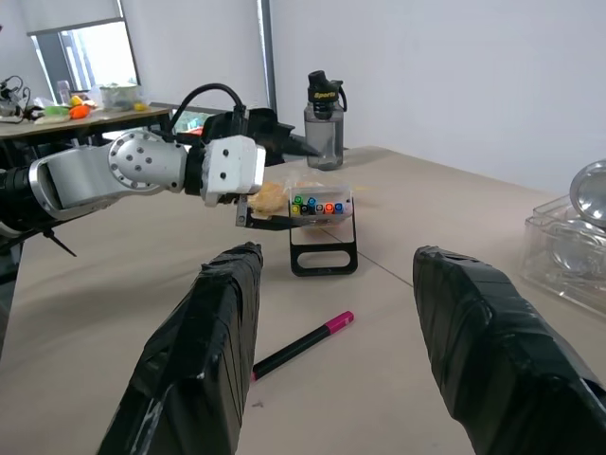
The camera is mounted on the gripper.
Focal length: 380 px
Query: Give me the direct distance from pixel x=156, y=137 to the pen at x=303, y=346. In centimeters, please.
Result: 23.2 centimeters.
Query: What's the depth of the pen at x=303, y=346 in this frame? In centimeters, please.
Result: 32.2 centimeters.
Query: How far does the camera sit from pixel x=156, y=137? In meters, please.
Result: 0.346 meters.
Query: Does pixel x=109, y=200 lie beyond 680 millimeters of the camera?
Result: No.
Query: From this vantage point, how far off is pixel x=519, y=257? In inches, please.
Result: 17.2 inches.
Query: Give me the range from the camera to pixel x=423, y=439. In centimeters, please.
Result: 24.4 centimeters.
